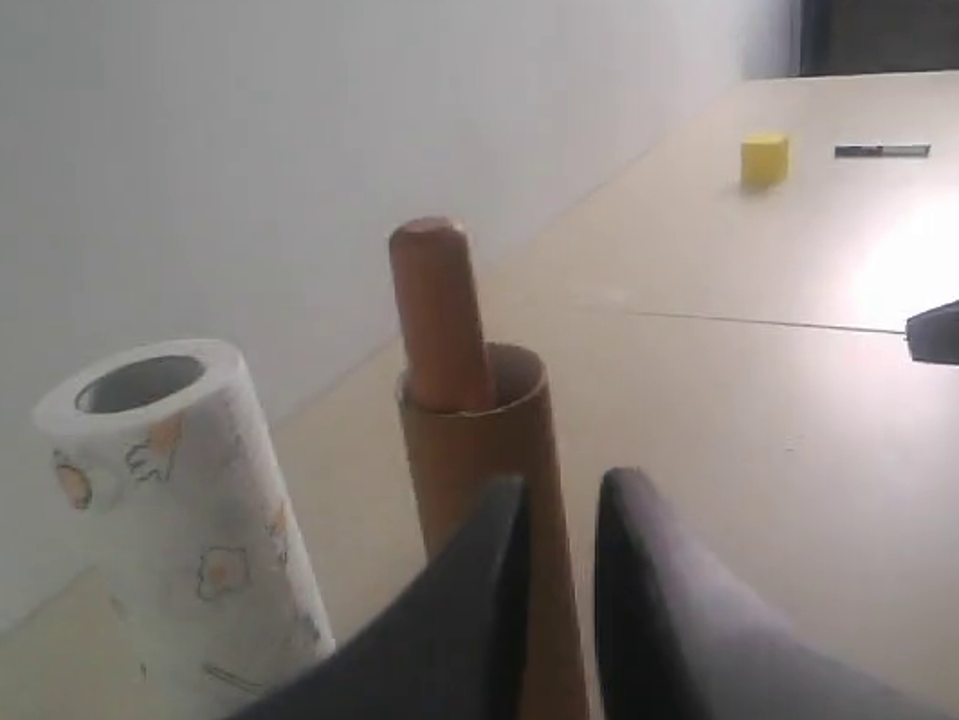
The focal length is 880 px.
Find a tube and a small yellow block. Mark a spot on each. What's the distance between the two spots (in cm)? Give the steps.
Tube: pixel (485, 432), depth ≈ 26.9 cm
Small yellow block: pixel (763, 157), depth ≈ 139.5 cm
Gap across the image ≈ 46.0 cm
Depth gap = 139.5 − 26.9 = 112.6 cm
Total distance = √(gap across the image² + depth gap²) = √(46.0² + 112.6²) = 121.6 cm
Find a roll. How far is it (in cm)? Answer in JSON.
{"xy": [179, 506], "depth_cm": 34.5}
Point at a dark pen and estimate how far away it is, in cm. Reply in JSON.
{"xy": [882, 150], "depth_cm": 147.7}
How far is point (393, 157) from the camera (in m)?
0.939
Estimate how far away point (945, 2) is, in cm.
315.1
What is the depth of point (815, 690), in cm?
6.6
